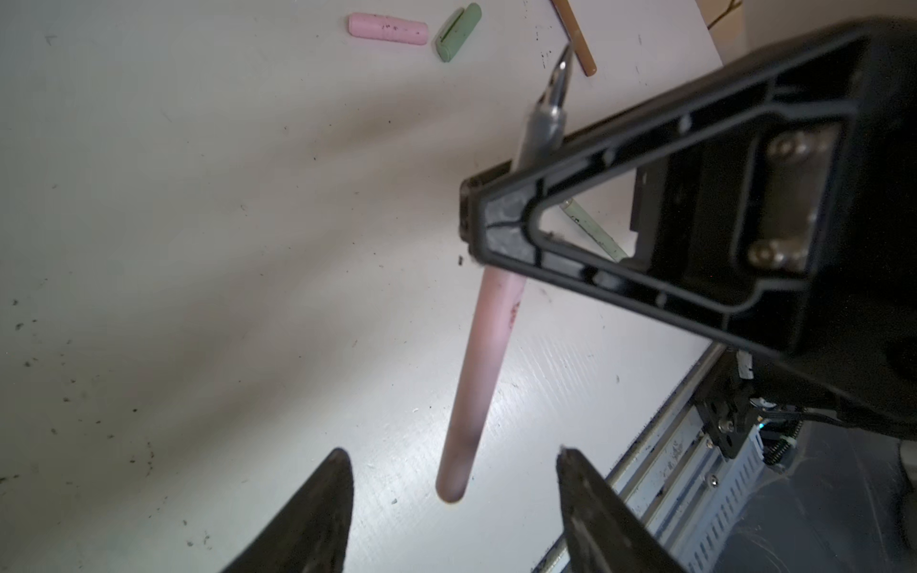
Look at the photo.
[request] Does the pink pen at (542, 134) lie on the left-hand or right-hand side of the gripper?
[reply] right
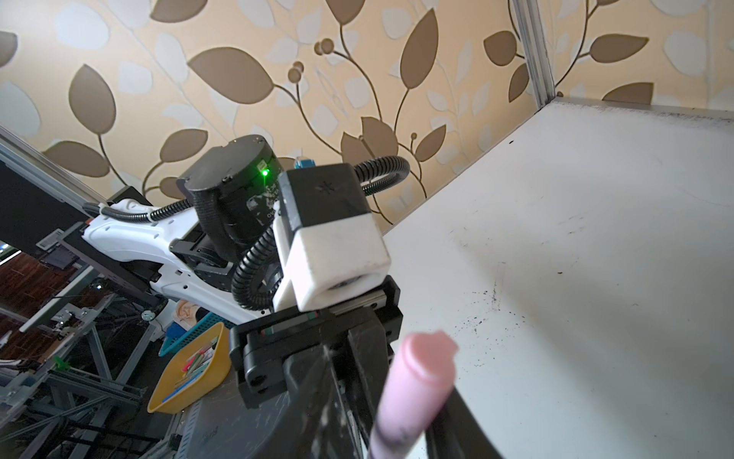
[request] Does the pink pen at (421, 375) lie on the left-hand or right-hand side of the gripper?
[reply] right
